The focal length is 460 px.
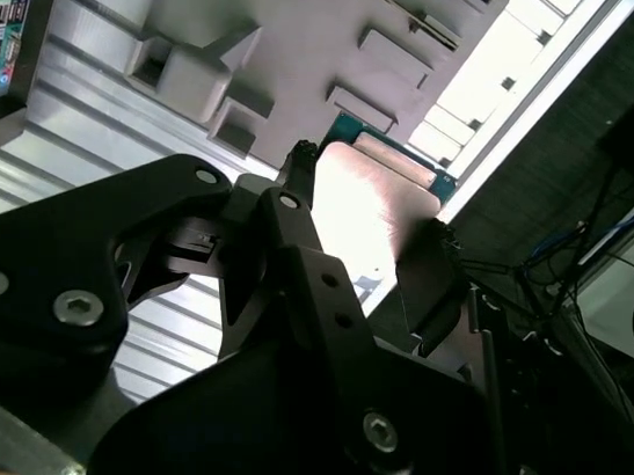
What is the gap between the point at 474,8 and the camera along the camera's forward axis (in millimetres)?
322

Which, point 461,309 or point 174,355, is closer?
point 461,309

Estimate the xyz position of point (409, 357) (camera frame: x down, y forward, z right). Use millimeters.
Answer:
(23, 88, 18)

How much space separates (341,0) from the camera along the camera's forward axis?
325 millimetres

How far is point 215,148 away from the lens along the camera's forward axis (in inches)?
15.61

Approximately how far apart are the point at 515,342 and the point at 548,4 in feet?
1.054

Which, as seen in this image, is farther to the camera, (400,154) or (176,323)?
(176,323)

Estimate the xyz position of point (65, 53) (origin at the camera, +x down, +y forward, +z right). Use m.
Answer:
(-0.143, 0.361, -0.196)

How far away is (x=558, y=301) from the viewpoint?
109.4cm

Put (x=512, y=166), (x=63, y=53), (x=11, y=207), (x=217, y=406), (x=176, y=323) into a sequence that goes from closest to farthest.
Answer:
(x=217, y=406)
(x=63, y=53)
(x=11, y=207)
(x=176, y=323)
(x=512, y=166)

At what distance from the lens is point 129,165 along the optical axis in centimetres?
40.9

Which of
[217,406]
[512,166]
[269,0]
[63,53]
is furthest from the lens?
[512,166]

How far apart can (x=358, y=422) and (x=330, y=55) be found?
0.326 metres

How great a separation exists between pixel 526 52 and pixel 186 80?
10.27 inches

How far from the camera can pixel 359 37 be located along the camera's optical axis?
0.337 metres

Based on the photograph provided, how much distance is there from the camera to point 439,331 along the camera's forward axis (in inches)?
4.85

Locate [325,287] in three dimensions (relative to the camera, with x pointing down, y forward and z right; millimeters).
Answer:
(9, 83, 2)

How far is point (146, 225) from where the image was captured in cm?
8.7

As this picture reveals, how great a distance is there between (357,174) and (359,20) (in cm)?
23.8

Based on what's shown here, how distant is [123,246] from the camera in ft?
0.274

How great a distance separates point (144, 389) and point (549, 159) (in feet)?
3.822

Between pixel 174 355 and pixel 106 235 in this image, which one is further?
pixel 174 355
